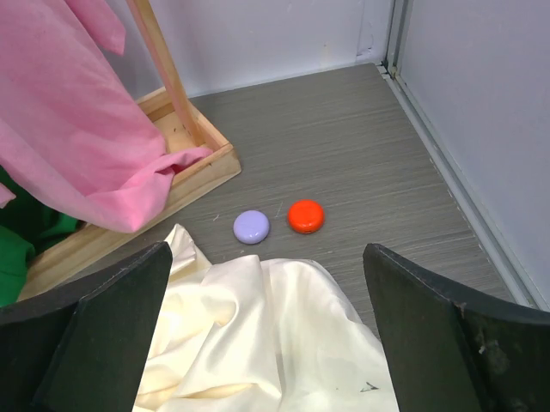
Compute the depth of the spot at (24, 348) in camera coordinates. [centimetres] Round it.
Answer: 6
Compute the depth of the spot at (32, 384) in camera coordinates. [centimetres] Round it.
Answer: 7
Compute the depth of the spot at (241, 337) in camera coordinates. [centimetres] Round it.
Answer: 31
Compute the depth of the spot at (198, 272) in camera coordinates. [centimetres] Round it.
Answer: 39
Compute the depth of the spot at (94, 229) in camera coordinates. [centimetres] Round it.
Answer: 45
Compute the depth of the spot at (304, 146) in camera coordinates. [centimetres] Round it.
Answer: 55
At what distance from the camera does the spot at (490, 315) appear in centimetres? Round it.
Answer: 7
